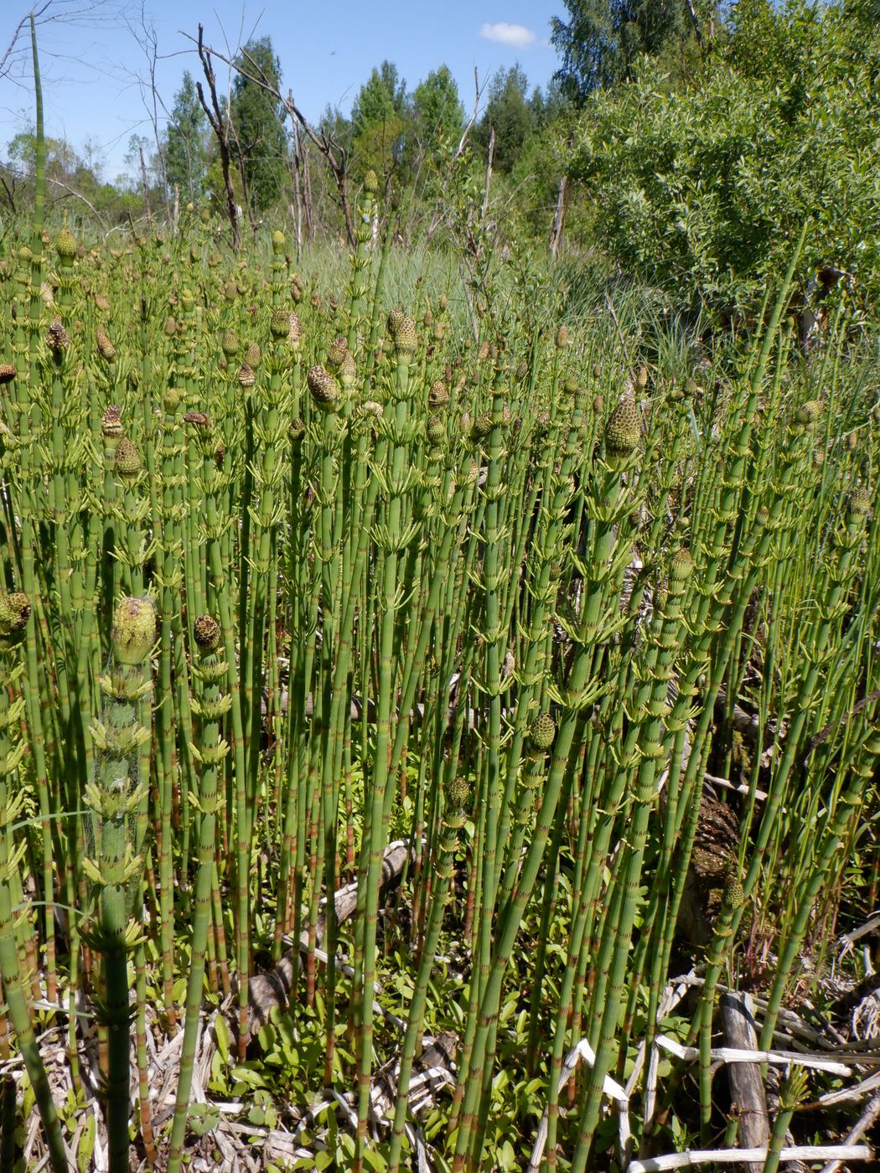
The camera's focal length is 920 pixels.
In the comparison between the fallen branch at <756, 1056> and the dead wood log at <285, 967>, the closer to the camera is the fallen branch.
